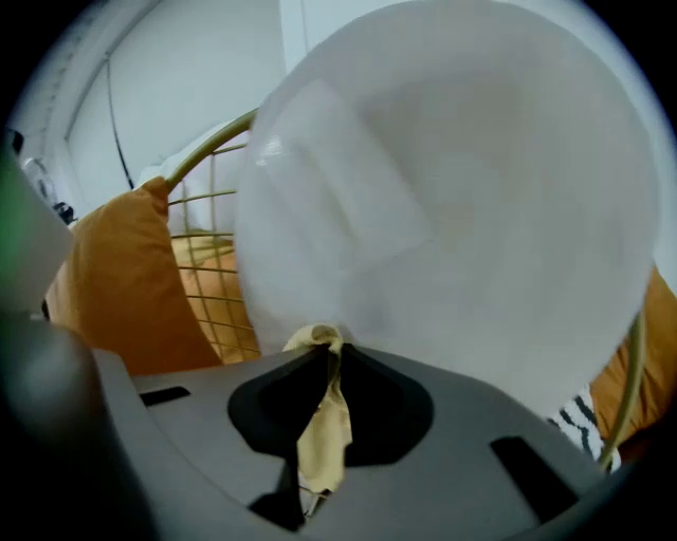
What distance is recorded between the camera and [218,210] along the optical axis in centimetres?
23.0

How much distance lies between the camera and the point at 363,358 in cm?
8.1

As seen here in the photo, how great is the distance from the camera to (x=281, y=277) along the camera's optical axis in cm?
13.9

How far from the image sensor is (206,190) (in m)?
0.19

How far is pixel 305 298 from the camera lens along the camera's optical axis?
0.14m

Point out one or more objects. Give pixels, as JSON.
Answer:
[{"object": "yellowish cloth", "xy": [323, 422]}, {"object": "white pillow", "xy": [456, 211]}]

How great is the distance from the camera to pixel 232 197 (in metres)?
0.21

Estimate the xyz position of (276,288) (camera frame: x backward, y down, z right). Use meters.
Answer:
(-0.142, 0.020, -0.059)

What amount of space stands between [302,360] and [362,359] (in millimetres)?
33

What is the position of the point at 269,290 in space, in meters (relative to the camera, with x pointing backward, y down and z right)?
(-0.144, 0.021, -0.067)

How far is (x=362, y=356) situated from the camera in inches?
3.31

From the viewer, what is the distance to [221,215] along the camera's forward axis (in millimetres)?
237
